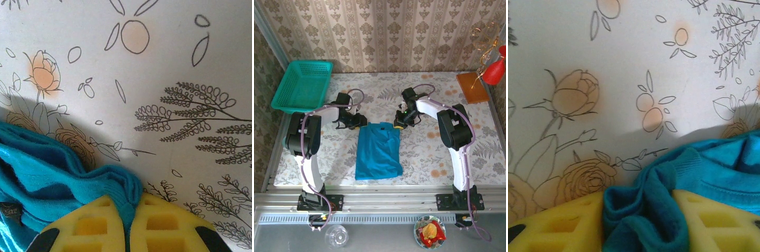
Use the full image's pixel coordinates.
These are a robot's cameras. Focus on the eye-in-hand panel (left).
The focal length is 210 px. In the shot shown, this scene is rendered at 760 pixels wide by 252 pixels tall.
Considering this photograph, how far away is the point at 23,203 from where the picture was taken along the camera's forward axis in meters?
0.11

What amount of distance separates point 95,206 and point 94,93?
4.2cm

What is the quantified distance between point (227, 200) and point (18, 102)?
0.11 meters

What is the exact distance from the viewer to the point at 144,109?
6.9cm

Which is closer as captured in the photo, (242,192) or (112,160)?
(242,192)

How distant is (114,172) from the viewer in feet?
0.29

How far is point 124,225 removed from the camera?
0.214 ft

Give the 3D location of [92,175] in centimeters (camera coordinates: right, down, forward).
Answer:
(-1.4, 2.1, 8.9)

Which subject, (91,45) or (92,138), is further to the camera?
(92,138)

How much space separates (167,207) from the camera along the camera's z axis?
2.98 inches

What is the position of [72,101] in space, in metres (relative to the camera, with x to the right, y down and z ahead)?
(-0.023, -0.010, 0.086)

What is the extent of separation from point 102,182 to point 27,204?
0.164 feet

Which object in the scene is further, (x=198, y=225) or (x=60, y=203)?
(x=60, y=203)

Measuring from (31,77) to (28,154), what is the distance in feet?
0.12

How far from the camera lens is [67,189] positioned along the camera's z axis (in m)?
0.10

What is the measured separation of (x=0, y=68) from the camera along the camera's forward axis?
0.10 metres

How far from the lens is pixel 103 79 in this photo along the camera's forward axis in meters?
0.07

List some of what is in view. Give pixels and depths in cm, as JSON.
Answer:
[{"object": "t-shirt", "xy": [18, 163], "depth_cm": 9.9}]
